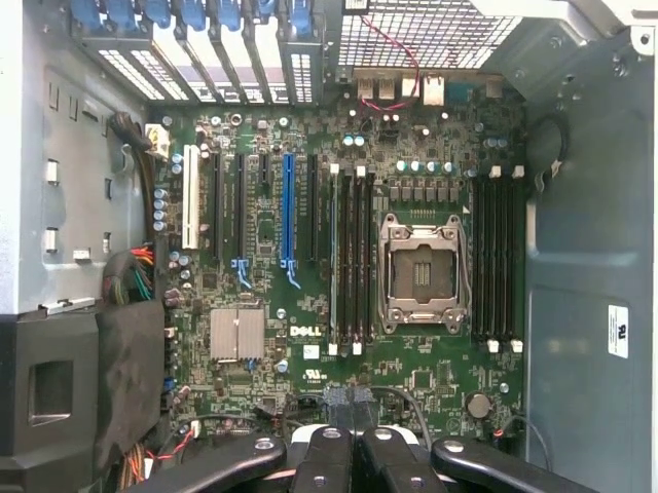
When the spot at (410, 30) and the spot at (480, 119) are compared by camera distance, the farther is the spot at (480, 119).
When the spot at (587, 371) and the socket @ (424, 271) are compared by camera distance, the farther is the socket @ (424, 271).
When the board @ (411, 371) and the spot at (175, 75) are compared by camera distance, the farther is the board @ (411, 371).
When the spot at (129, 174) and the spot at (618, 425) are compared by camera distance, the farther is the spot at (129, 174).
